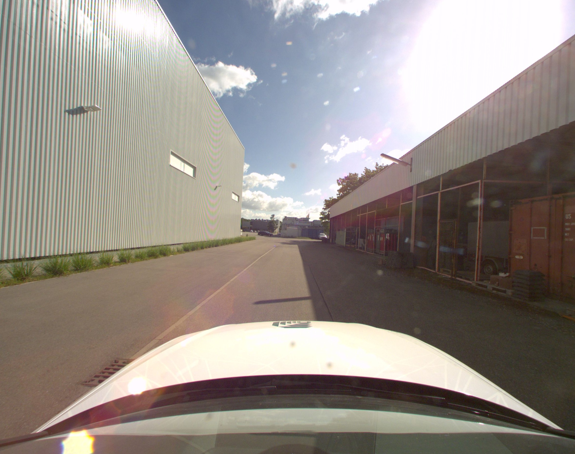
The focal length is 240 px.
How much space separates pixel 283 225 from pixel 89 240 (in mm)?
62513

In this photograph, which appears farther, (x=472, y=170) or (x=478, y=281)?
(x=472, y=170)

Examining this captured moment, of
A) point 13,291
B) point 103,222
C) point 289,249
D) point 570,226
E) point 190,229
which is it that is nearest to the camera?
point 13,291

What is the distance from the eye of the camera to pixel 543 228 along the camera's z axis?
604 centimetres

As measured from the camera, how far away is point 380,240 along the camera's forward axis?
1709cm

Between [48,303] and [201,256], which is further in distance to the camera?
[201,256]

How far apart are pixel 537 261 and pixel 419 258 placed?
15.4 ft

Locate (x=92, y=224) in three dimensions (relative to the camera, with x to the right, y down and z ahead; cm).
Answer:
(-846, -10, 1020)

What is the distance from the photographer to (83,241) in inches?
387

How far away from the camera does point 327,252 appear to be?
18839 mm

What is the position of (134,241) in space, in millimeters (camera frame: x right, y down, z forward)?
(-8428, 799, 12946)

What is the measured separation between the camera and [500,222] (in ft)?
27.8

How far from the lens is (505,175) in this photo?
511 inches

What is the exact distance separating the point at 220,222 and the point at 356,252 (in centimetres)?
1604

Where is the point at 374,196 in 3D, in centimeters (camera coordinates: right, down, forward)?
(613, -211, 1662)

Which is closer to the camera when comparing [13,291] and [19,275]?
[13,291]

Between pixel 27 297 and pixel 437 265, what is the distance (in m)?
11.9

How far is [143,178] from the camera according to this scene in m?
13.5

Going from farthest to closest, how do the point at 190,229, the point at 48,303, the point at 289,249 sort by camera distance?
the point at 289,249, the point at 190,229, the point at 48,303

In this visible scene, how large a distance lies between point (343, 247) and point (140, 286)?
2084 centimetres

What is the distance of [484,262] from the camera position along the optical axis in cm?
893

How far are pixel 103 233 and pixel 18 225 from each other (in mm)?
3362

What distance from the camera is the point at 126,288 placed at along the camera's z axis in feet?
18.6
